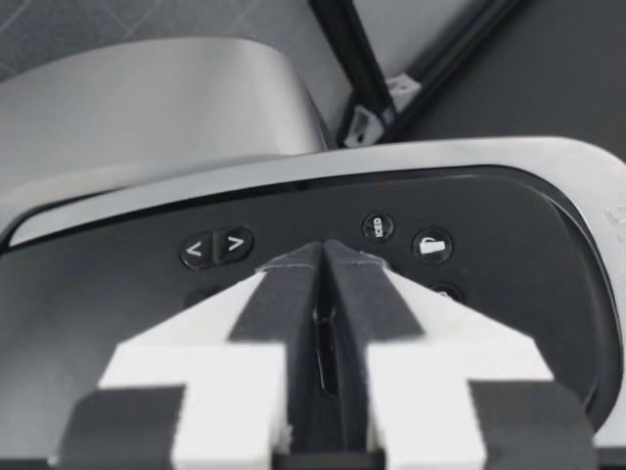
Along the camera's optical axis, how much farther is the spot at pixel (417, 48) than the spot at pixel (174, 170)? My estimate is 30.1 cm.
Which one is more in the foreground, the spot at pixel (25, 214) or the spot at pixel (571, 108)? The spot at pixel (25, 214) is closest.
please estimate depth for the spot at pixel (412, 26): The depth is 47.3 cm.
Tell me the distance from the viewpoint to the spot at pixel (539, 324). Roughly 15.8 cm.
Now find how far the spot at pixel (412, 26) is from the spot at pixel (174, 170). 32.6 cm
